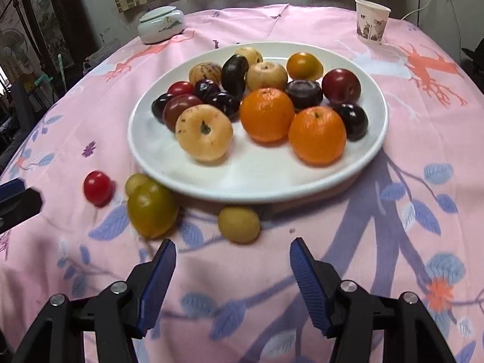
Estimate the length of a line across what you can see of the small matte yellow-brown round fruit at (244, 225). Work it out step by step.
Physical size ~ 2.7 cm
Opposite edges: (217, 222), (260, 227)
Size in pixels = sqrt((260 - 217)**2 + (227 - 222)**2) = 43 px
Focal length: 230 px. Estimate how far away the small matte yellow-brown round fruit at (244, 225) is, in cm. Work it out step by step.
Depth = focal length * physical size / size in pixels = 230 * 2.7 / 43 = 14.4 cm
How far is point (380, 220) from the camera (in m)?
0.138
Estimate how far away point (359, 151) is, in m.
0.151
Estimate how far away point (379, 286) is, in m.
0.112
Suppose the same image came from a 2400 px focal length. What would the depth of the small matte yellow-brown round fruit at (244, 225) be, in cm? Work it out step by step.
Depth = focal length * physical size / size in pixels = 2400 * 2.7 / 43 = 150.7 cm
